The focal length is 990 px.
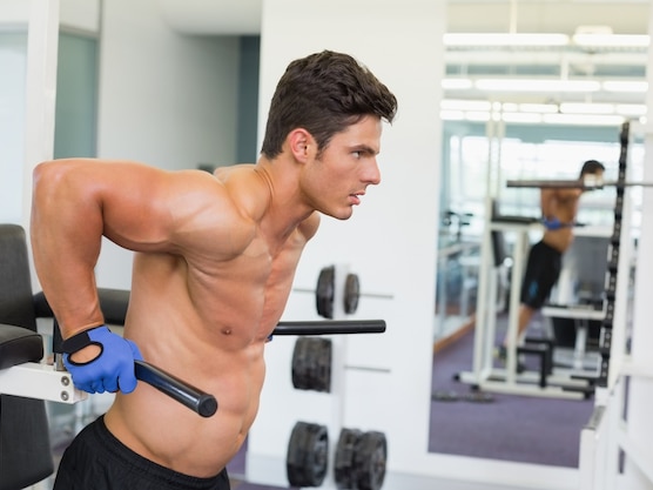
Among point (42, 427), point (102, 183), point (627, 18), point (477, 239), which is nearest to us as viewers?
point (102, 183)

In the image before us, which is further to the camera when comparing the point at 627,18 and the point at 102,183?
the point at 627,18

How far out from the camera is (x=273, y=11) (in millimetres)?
3999

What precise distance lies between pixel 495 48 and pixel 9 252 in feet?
8.80

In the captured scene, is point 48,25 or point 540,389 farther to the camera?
point 540,389

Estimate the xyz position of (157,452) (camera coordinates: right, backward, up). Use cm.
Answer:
(-28, -165, -35)

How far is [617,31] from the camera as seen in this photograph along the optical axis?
165 inches

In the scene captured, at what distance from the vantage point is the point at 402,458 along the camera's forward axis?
402cm

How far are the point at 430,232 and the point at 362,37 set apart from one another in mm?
816

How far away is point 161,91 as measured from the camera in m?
5.31

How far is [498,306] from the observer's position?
19.6 feet

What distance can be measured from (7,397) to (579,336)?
4183 mm

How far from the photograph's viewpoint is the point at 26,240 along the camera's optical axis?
2675mm

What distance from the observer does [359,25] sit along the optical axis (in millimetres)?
3921

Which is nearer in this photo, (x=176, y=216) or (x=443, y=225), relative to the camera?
(x=176, y=216)

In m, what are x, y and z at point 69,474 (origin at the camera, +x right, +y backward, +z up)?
(-0.44, -1.69, -0.39)

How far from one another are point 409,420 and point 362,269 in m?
0.63

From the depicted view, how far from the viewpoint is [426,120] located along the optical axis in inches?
153

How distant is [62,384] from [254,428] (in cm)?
240

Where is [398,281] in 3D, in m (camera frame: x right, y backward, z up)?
(0.29, -3.94, -0.14)

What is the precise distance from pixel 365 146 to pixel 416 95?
93.6 inches

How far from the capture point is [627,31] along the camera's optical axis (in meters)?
4.12

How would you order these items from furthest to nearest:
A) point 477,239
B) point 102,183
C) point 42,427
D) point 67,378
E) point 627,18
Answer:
1. point 477,239
2. point 627,18
3. point 42,427
4. point 67,378
5. point 102,183
